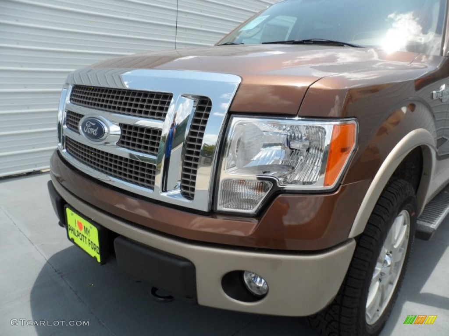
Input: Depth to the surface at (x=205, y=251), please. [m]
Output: approximately 2.043 m
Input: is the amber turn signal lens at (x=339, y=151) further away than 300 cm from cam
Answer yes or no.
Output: no
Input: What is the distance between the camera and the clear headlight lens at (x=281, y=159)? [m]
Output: approximately 2.009 m
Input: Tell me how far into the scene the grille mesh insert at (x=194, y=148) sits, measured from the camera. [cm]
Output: approximately 208.7 cm
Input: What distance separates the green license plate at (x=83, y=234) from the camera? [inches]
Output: approximately 99.4 in
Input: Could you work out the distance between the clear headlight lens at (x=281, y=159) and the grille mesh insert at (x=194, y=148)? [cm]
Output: approximately 34.8 cm
